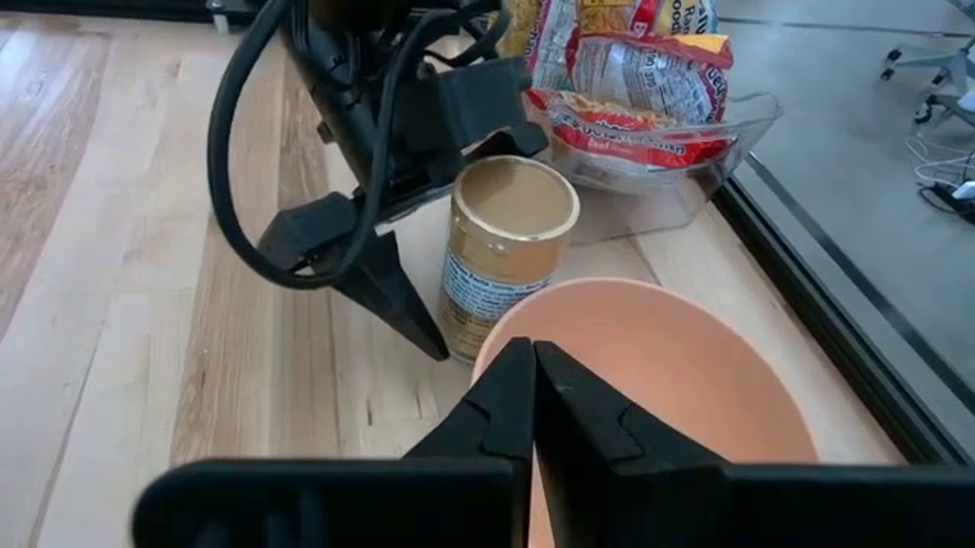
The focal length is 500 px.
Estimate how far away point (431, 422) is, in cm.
26.6
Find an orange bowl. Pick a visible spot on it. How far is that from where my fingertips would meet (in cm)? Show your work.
Where the fingertips would meet: at (536, 361), depth ≈ 10.9 cm
Orange bowl: at (645, 337), depth ≈ 26.2 cm
Ahead = object depth - fingertip depth = 26.2 - 10.9 = 15.3 cm
Right of the fingertips ≈ 7.2 cm
Down from the fingertips ≈ 1.3 cm
Distance = √(ahead² + right² + down²) = √(15.3² + 7.2² + 1.3²) = 17.0 cm
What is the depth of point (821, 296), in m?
0.357
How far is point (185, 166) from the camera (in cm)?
36.3
